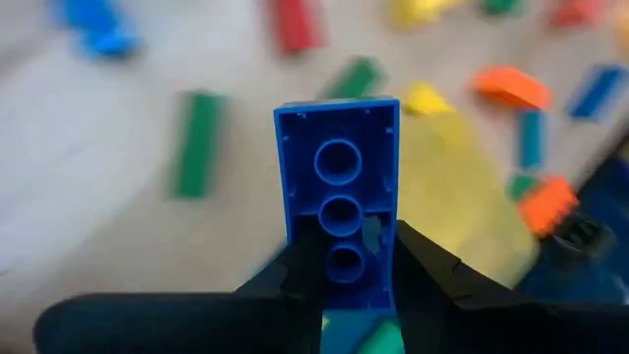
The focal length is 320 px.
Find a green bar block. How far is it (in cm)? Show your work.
Pixel: (203, 109)
Endpoints: (191, 197), (206, 95)
Span in the image = sqrt((206 - 191)**2 + (197 - 95)**2) = 103 px
Physical span ~ 7.3 cm
Depth = focal length * physical span / span in the image = 320 * 7.3 / 103 = 22.7 cm
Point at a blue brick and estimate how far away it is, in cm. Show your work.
Pixel: (532, 118)
Endpoints: (519, 140), (543, 140)
Span in the image = 543 - 519 = 24 px
Physical span ~ 2.8 cm
Depth = focal length * physical span / span in the image = 320 * 2.8 / 24 = 37.3 cm
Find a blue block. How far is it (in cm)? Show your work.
Pixel: (337, 137)
Endpoints: (336, 102), (336, 308)
Span in the image = 308 - 102 = 206 px
Physical span ~ 5.8 cm
Depth = focal length * physical span / span in the image = 320 * 5.8 / 206 = 9.0 cm
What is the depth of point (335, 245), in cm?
8.9
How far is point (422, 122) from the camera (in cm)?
29.7
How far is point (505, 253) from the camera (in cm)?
34.4
